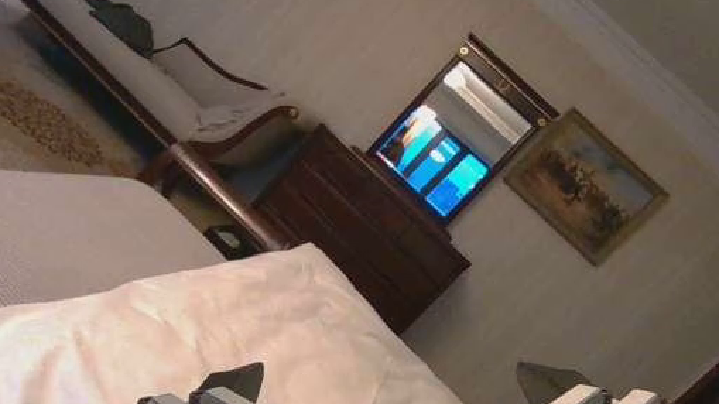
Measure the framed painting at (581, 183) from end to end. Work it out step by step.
Actual size ≈ 83.4 cm
Edge pixels: (533, 138), (632, 230)
Size in pixels = √((632 − 533)² + (230 − 138)²) = 135 px
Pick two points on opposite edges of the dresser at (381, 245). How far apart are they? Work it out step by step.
Actual size ≈ 111.0 cm
Edge pixels: (290, 165), (439, 295)
Size in pixels = √((439 − 290)² + (295 − 165)²) = 198 px
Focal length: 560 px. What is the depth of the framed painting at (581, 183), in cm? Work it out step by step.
Distance from the camera = focal length × actual size ÷ size in pixels = 560 × 83.4 ÷ 135 = 346.0 cm
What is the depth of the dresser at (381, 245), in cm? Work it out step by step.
Distance from the camera = focal length × actual size ÷ size in pixels = 560 × 111.0 ÷ 198 = 313.9 cm
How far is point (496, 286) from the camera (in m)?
3.543
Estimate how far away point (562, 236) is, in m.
3.468
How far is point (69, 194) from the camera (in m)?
1.262
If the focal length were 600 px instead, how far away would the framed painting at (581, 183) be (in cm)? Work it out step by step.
Distance from the camera = focal length × actual size ÷ size in pixels = 600 × 83.4 ÷ 135 = 370.7 cm
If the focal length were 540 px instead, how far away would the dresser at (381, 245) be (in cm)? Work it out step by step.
Distance from the camera = focal length × actual size ÷ size in pixels = 540 × 111.0 ÷ 198 = 302.7 cm
